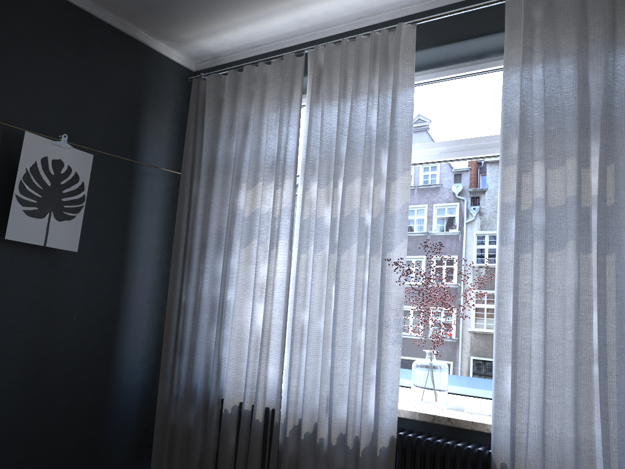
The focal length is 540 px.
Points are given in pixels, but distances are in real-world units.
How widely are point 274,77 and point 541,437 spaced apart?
7.78 feet

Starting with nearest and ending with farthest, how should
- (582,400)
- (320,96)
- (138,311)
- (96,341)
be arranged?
1. (582,400)
2. (320,96)
3. (96,341)
4. (138,311)

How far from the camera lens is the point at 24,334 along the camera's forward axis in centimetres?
288

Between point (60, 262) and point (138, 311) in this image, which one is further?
point (138, 311)

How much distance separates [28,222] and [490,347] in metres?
2.44

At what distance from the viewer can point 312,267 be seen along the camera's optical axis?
2.85 meters

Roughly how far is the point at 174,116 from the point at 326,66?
130 centimetres

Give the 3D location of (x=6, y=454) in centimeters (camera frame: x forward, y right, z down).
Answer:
(279, -158, 109)

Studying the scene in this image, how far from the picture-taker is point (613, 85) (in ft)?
7.19

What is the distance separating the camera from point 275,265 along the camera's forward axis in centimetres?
304

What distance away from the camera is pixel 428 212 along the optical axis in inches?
118

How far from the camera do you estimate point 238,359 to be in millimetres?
3097

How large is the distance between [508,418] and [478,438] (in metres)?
0.29

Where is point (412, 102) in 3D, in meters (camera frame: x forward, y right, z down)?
(2.74, 0.51, -0.71)

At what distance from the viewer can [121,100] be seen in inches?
134

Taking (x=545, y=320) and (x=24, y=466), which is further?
(x=24, y=466)

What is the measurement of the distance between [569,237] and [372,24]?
1.69 m

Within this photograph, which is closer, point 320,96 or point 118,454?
point 320,96

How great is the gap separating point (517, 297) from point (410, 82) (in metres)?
1.21

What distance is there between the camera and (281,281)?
304 centimetres

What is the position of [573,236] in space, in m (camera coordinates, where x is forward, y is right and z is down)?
(2.22, 1.07, -0.03)

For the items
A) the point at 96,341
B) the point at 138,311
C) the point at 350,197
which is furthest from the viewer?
the point at 138,311

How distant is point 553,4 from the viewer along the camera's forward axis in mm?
2382
